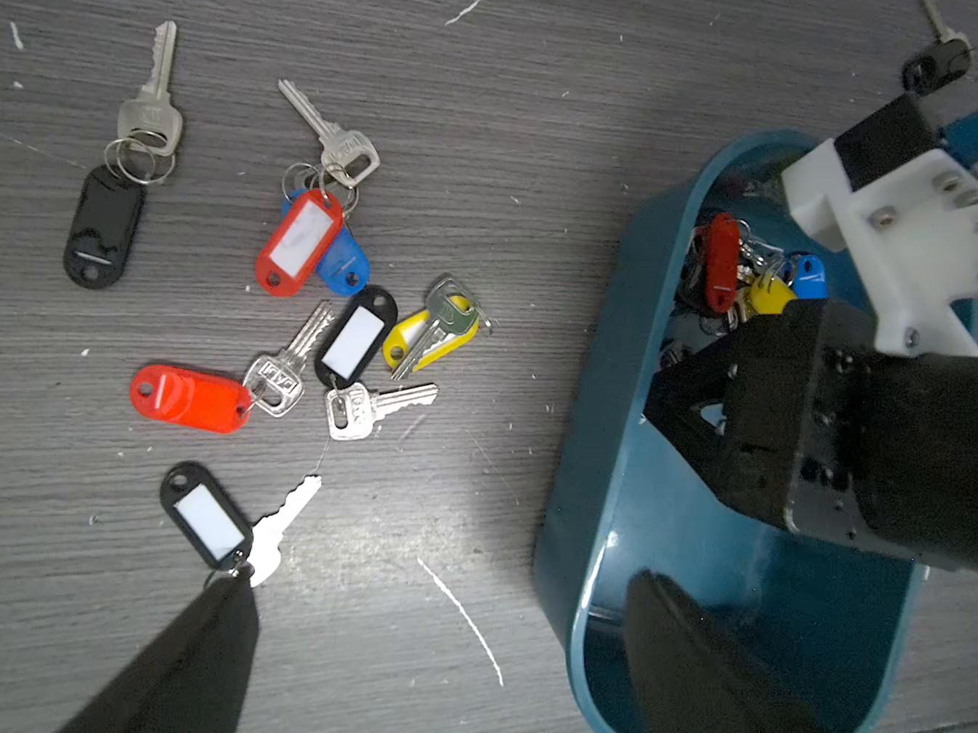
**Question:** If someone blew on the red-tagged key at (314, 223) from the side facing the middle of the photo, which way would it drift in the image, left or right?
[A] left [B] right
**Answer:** A

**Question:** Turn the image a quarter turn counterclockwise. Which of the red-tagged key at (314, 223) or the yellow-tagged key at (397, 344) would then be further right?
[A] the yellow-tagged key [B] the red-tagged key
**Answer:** A

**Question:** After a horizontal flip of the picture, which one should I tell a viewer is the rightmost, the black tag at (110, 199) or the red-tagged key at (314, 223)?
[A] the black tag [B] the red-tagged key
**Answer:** A

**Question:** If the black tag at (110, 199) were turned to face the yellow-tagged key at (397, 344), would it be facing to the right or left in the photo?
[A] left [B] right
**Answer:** B

